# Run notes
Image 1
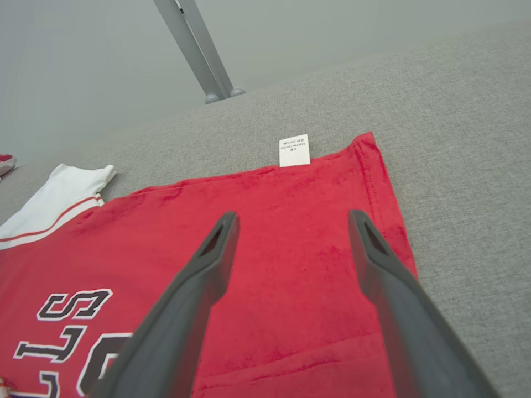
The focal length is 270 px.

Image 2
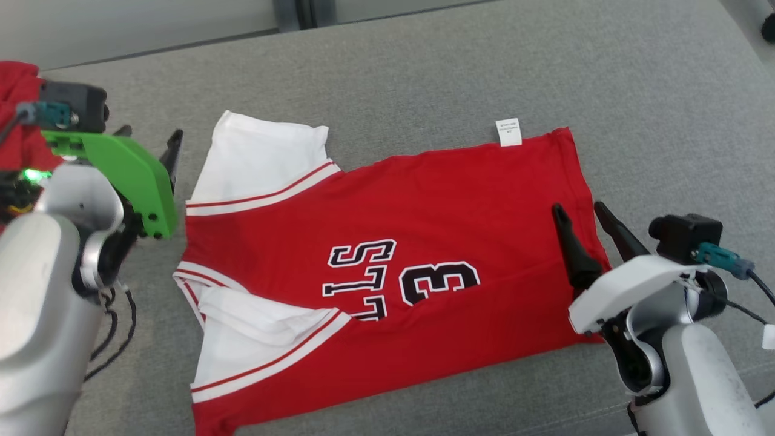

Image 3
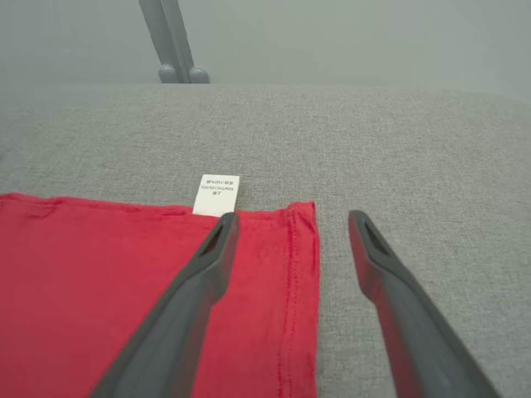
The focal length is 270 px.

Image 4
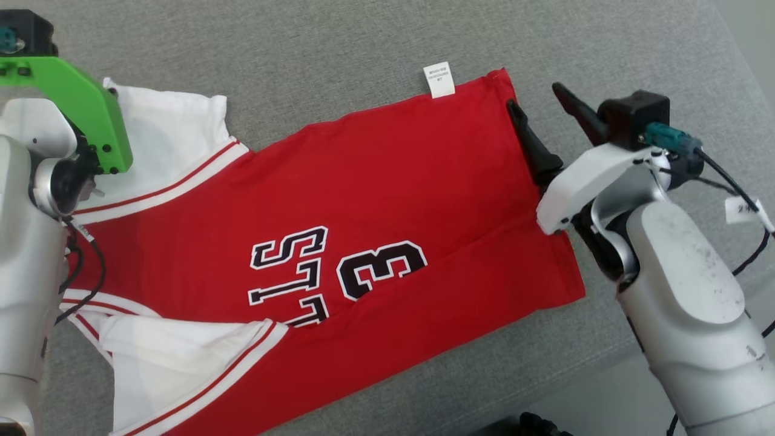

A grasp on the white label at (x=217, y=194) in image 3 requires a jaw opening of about three centimetres.
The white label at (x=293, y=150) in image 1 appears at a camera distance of twenty-four centimetres.
